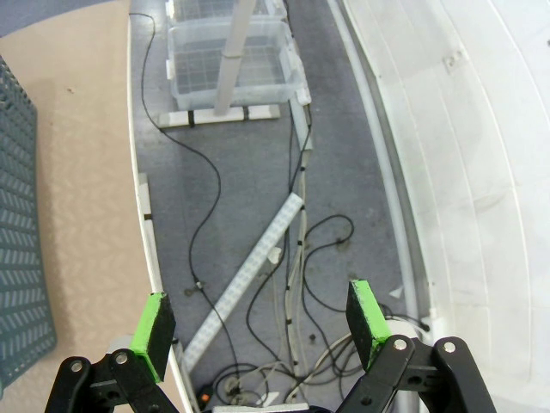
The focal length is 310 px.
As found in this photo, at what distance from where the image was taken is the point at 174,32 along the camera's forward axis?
1.139m

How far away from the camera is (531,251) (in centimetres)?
74.2

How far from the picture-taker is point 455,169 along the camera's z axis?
1.033m

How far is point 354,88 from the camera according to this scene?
4.723 feet

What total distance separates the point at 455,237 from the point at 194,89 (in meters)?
1.231

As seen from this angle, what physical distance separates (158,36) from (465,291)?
174.5cm

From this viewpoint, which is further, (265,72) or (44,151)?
(265,72)

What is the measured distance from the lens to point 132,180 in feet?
0.953

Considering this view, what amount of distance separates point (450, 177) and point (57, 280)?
3.999ft

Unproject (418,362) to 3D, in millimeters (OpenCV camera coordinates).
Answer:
(45, 47, 84)

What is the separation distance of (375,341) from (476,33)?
1.134 m

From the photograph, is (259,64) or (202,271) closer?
(202,271)

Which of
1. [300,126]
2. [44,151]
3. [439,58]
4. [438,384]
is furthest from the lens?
[300,126]

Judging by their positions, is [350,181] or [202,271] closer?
[202,271]

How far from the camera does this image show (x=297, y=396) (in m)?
1.132

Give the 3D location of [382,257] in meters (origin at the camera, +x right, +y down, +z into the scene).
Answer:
(0.478, 0.191, 1.321)

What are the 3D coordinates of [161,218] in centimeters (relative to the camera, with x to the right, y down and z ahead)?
(-43.1, 1.8, 114.6)

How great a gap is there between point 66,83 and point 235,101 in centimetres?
96.4

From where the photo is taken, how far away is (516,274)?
80.3cm

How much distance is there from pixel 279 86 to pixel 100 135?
1001 millimetres

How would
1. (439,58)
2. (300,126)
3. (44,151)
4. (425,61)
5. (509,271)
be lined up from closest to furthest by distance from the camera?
(44,151) → (509,271) → (439,58) → (425,61) → (300,126)

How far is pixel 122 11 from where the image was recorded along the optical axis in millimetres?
314

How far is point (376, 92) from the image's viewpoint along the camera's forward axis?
1403 millimetres
